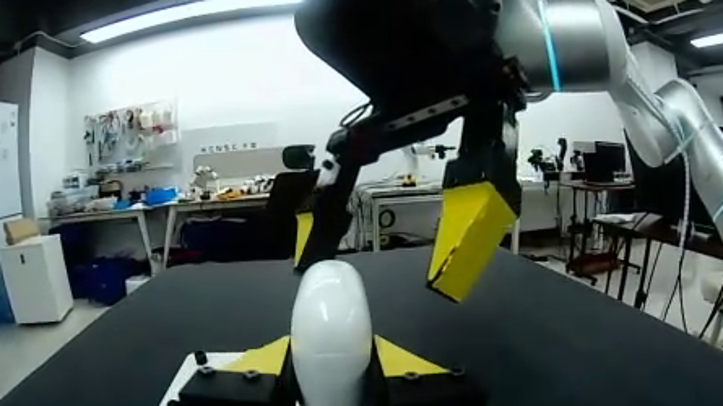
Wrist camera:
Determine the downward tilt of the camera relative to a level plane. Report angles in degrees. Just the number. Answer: 7
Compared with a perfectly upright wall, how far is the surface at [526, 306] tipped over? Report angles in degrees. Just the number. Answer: 90
